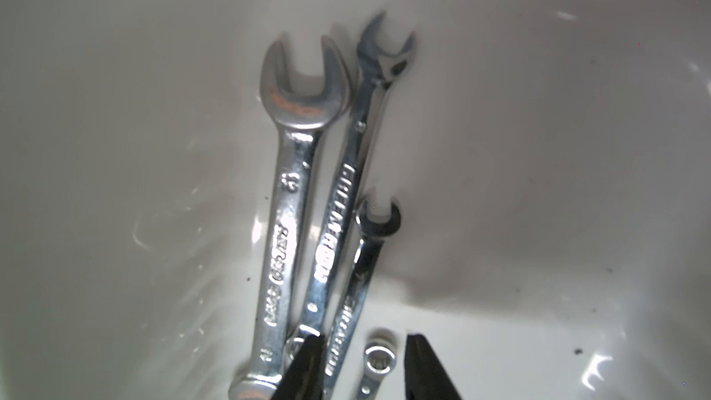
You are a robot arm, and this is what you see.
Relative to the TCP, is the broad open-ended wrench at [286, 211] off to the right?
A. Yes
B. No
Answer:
B. No
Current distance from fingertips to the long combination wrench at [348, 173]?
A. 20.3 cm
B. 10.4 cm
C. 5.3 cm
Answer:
C. 5.3 cm
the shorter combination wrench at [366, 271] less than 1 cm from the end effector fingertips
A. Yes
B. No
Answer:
B. No
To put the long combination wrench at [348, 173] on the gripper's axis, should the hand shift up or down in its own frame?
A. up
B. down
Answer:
A. up
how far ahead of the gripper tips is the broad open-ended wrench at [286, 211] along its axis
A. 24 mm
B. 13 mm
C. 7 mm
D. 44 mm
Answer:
A. 24 mm
